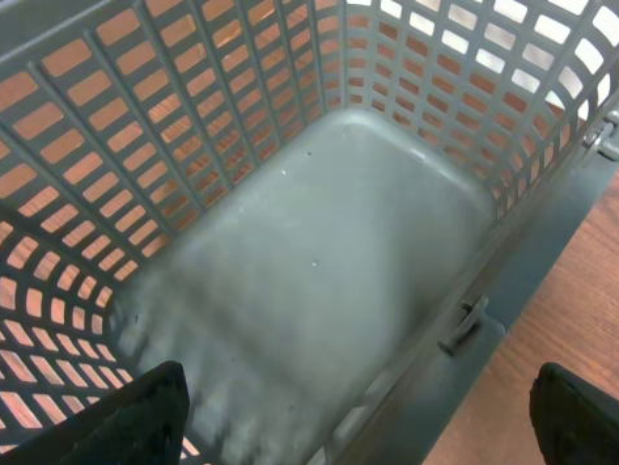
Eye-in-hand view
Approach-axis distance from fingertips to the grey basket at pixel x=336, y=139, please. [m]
0.42 meters.
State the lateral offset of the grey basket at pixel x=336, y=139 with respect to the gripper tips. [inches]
Left: 1 inch.
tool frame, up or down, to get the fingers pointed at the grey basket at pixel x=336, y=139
Move down.
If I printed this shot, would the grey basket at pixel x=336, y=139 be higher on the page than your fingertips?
Yes.
